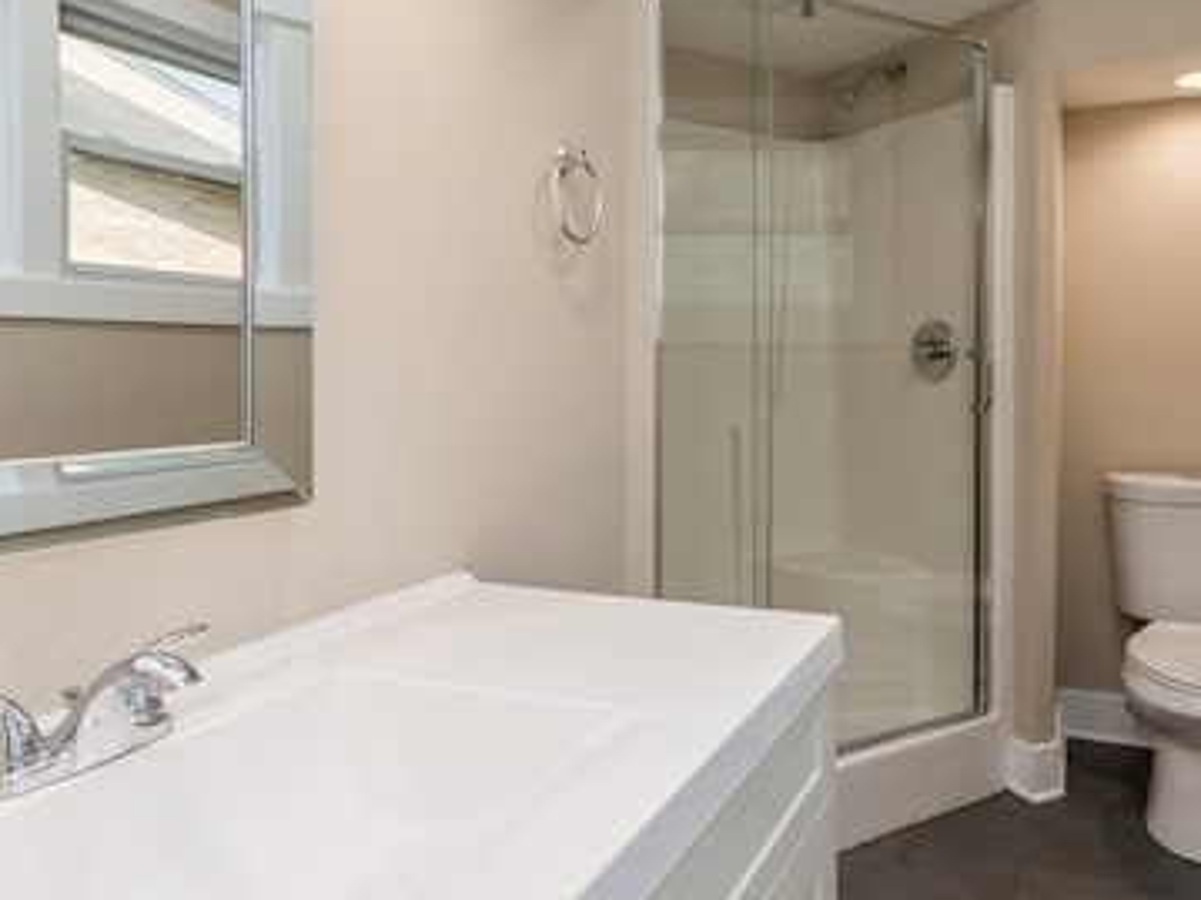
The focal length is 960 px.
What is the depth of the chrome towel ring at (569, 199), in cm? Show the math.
Edges: (565, 142), (584, 245)
Physical span ≈ 18.7 cm
Apparent span = √((584 − 565)² + (245 − 142)²) = 105 px
Depth = focal length × physical span ÷ apparent span = 960 × 18.7 ÷ 105 = 171.0 cm
